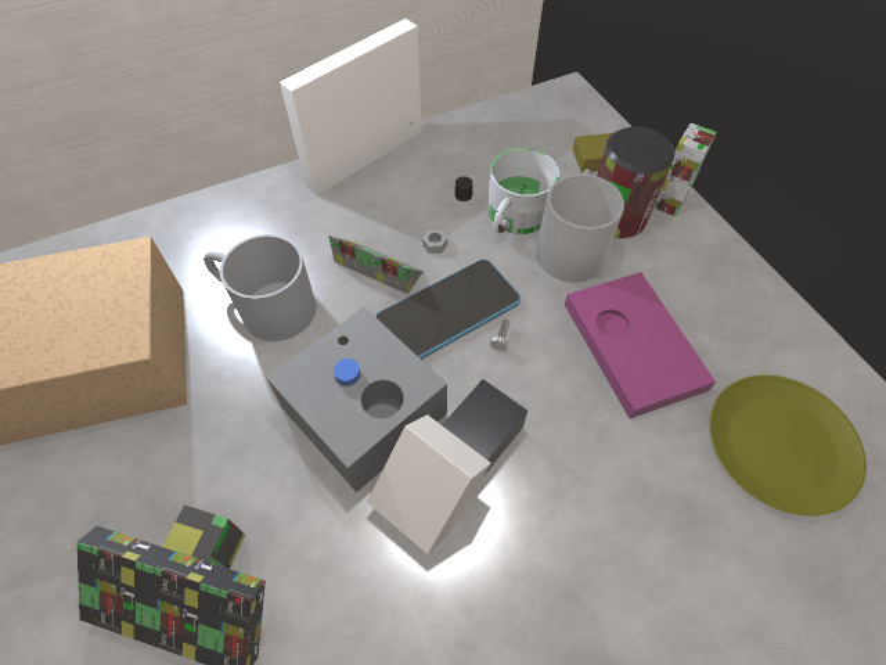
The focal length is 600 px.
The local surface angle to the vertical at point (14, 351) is 90 deg.
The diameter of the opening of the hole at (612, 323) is 0.035 m.
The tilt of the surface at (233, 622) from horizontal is 52 deg.
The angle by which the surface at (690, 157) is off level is 90 deg.
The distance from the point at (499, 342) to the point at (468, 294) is 0.075 m.
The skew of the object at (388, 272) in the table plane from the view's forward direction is 62 deg.
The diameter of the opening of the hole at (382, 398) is 0.038 m.
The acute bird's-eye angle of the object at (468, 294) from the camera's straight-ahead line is 57 deg.
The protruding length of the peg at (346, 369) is 0.010 m.
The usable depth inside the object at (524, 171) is 0.059 m.
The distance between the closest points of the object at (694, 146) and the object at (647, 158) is 0.013 m.
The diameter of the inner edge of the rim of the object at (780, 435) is 0.139 m.
